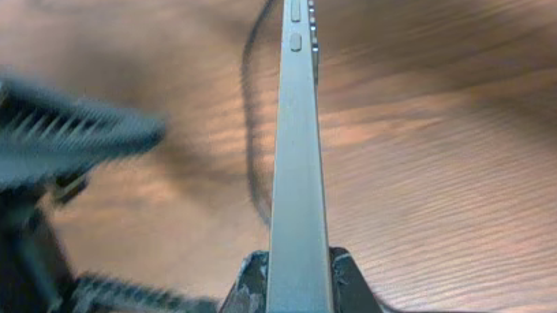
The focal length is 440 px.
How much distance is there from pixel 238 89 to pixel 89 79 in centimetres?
15.4

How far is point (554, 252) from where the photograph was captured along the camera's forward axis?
0.330 m

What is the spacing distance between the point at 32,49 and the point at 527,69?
47.8 centimetres

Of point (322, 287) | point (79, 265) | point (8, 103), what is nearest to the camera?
point (322, 287)

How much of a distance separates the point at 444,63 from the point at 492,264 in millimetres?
169

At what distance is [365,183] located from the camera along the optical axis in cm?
36.8

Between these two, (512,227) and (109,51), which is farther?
(109,51)

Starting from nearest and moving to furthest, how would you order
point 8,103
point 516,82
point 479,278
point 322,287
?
1. point 322,287
2. point 8,103
3. point 479,278
4. point 516,82

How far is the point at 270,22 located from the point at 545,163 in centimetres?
26.6

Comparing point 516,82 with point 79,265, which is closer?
point 516,82

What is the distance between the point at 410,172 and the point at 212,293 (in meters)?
0.191

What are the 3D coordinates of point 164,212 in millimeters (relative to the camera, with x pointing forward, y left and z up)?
(396, 100, -49)

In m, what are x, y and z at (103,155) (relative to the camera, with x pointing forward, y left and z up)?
(0.152, 0.059, 0.001)

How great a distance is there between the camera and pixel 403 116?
373mm

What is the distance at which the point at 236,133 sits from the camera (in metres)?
0.399

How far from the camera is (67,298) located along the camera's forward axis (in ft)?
0.752

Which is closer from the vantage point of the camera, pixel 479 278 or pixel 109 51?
pixel 479 278

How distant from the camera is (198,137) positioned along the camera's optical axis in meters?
0.405

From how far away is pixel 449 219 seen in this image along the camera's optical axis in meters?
0.350

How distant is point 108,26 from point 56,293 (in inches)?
12.18

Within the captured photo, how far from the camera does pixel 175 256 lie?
1.267 ft

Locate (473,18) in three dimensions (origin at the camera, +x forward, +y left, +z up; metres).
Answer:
(0.380, -0.172, 0.122)

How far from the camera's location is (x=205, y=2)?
1.426ft
